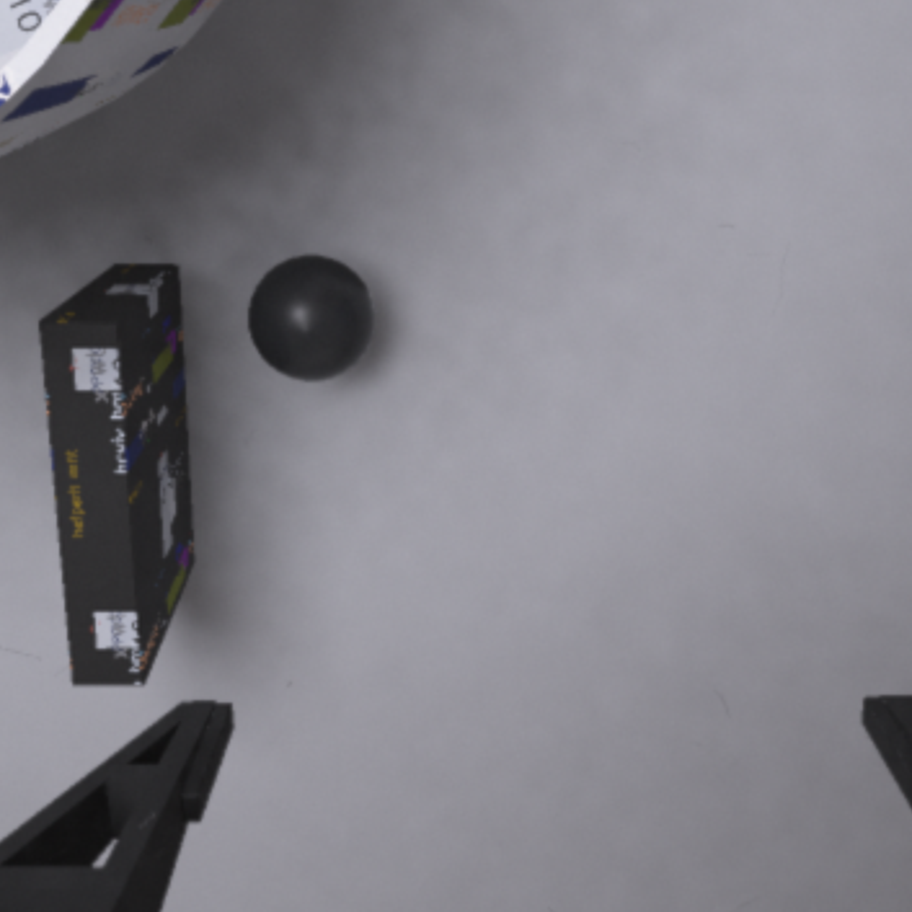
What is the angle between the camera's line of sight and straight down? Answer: 21 degrees
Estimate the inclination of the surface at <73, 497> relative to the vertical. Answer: 90 degrees
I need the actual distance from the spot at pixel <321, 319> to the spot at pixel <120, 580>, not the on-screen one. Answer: 9.3 centimeters
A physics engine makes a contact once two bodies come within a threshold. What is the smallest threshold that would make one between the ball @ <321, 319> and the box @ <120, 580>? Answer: 2.4 centimeters
